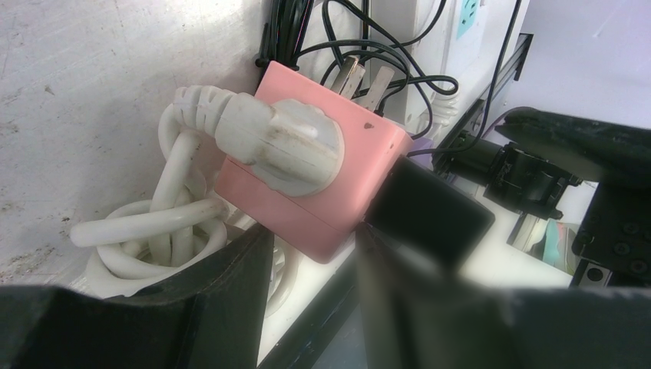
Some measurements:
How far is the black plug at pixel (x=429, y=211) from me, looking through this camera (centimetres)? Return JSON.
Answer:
{"value_cm": 13.3}
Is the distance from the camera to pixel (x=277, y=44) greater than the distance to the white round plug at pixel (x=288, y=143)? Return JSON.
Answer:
{"value": true}
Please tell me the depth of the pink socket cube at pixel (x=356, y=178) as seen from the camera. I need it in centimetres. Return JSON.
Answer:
{"value_cm": 11.8}
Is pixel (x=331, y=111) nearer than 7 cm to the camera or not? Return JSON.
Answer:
{"value": false}
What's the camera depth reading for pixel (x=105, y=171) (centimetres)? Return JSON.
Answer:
{"value_cm": 11.9}
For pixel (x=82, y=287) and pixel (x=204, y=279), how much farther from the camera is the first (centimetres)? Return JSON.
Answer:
{"value_cm": 4.8}
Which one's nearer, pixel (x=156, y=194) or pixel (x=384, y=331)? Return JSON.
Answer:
{"value": "pixel (x=384, y=331)"}
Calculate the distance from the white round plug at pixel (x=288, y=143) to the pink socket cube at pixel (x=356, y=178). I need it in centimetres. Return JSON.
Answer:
{"value_cm": 3.0}
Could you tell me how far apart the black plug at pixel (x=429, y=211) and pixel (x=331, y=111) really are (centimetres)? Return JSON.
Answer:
{"value_cm": 5.6}
